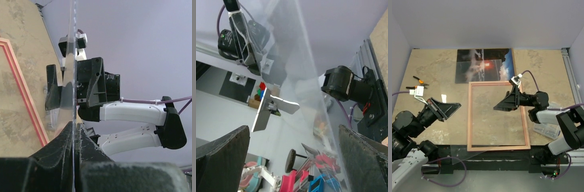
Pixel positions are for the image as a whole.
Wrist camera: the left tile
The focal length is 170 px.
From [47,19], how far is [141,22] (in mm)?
515

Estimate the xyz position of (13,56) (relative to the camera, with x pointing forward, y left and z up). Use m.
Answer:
(0.552, 0.274, 0.131)

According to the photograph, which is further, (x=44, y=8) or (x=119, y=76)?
(x=44, y=8)

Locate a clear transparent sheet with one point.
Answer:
(73, 60)

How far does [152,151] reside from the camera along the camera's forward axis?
2.722ft

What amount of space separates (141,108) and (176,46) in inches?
17.33

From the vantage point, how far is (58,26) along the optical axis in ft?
3.088

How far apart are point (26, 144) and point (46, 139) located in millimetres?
71

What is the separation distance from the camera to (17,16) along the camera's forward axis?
693mm

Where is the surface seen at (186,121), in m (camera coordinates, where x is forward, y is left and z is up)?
(0.772, -0.393, -0.113)

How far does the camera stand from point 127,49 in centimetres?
83.0

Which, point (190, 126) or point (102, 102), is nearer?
point (102, 102)

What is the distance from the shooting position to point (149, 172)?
0.033 meters

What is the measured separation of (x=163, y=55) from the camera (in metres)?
0.782

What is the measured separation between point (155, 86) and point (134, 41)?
0.755 feet

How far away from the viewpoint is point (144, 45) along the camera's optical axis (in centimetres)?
80.5

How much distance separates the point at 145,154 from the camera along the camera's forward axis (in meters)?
0.842

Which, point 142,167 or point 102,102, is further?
point 102,102
